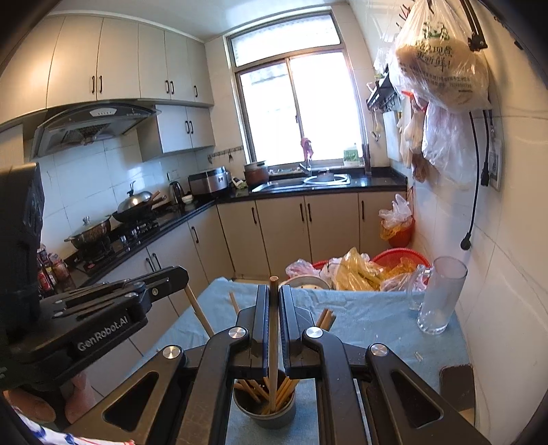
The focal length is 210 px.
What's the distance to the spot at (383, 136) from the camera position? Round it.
Roughly 1.40 meters
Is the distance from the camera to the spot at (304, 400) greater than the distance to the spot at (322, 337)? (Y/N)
Y
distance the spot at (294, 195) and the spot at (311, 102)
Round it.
Roughly 1.00 meters
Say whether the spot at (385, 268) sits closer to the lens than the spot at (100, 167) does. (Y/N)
Y
